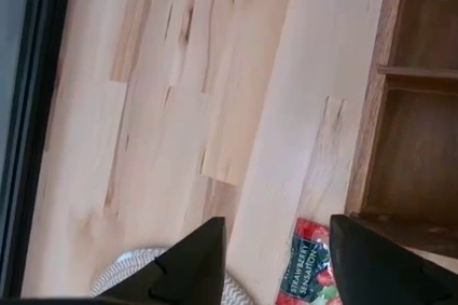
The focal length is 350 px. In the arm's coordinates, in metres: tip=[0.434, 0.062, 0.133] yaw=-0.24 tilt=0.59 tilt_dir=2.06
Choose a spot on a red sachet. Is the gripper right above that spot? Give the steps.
Red sachet: at (316, 288)
Where the gripper would land: (346, 215)
Error right in the picture: about -0.021 m
Error up in the picture: about -0.049 m
Picture right, in the arm's axes = (cos(yaw), sin(yaw)) = (cos(-0.24), sin(-0.24)) = (0.971, -0.238)
Picture up, in the arm's axes = (-sin(yaw), cos(yaw)) = (0.238, 0.971)
Move = error right * picture right + error up * picture up = -0.021 * (0.971, -0.238) + (-0.049) * (0.238, 0.971) = (-0.032, -0.043) m
Target = tip + move = (0.434, 0.062) + (-0.032, -0.043) = (0.402, 0.019) m
Distance to move = sqrt((-0.032)^2 + (-0.043)^2) = 0.054 m
Lined up (within 0.02 m)? 0.054 >= 0.02, so no
